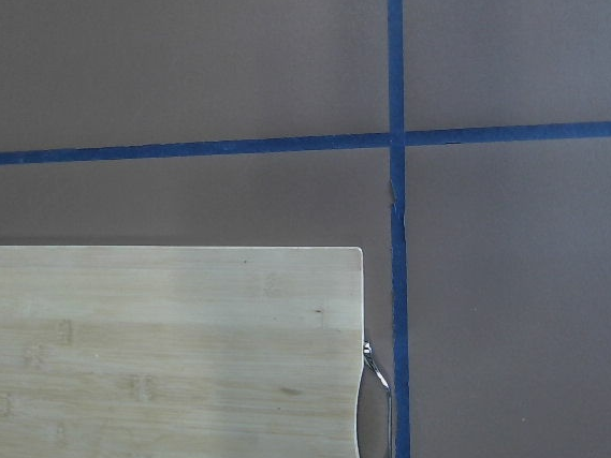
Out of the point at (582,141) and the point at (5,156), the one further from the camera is the point at (5,156).
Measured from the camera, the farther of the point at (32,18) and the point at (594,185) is the point at (32,18).
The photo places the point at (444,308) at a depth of 13 inches.
